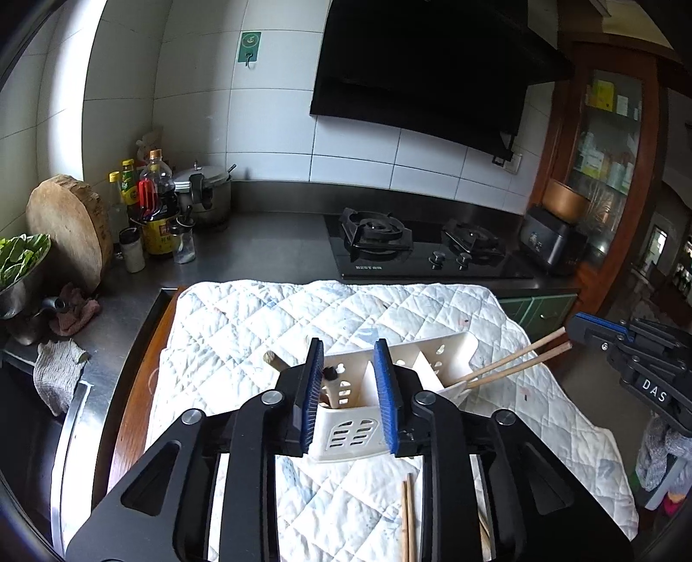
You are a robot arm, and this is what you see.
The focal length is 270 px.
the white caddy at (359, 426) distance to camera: 21.7 cm
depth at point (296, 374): 9.1 cm
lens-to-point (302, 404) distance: 7.2 cm
